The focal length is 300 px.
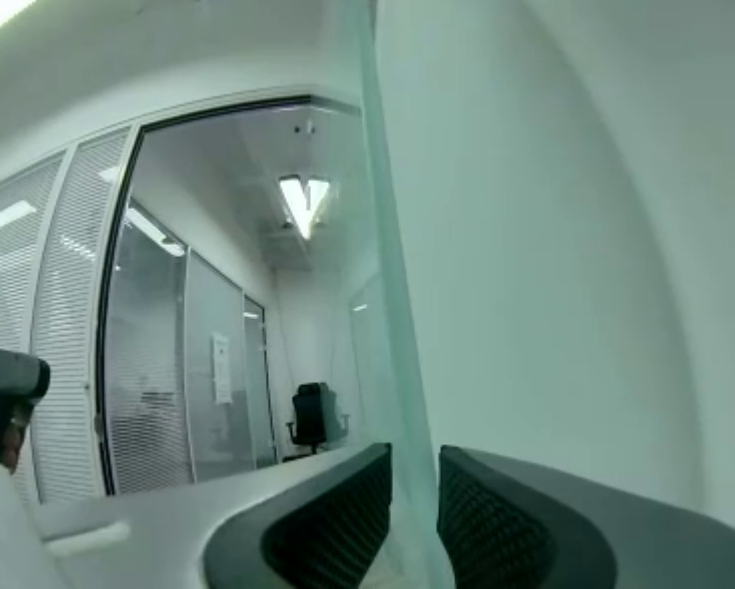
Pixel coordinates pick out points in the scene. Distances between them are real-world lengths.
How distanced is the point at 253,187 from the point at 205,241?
46.70 inches

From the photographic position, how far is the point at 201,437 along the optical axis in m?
2.061

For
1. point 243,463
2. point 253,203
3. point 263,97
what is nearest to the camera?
point 263,97

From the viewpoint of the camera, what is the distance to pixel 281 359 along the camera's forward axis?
4183 mm

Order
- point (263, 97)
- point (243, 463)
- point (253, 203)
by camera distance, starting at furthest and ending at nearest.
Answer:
point (253, 203)
point (243, 463)
point (263, 97)

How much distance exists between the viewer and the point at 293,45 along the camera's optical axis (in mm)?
1295

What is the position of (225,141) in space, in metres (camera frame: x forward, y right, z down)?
(2.902, -1.509, -1.566)

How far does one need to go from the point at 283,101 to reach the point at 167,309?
160.1cm

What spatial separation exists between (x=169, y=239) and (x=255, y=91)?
4.659 ft

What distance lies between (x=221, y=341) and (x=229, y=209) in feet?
4.915

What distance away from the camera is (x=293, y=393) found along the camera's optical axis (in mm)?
4084

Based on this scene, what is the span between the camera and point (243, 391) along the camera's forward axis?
2.998 metres

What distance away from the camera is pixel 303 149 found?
317.9 centimetres

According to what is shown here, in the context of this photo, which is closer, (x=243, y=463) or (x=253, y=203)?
(x=243, y=463)

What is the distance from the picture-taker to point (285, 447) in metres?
3.759

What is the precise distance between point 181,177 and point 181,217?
34.0 centimetres

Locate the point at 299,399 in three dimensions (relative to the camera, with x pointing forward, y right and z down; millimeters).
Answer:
(3766, -890, 1328)

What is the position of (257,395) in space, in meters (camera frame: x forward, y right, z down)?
(3.435, -1.312, 1.169)

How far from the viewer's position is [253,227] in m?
4.089

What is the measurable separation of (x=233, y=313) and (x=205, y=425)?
4.075ft

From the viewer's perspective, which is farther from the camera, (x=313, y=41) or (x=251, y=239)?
(x=251, y=239)

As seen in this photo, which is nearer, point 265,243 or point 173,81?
point 173,81

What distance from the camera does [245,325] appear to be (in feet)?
11.428
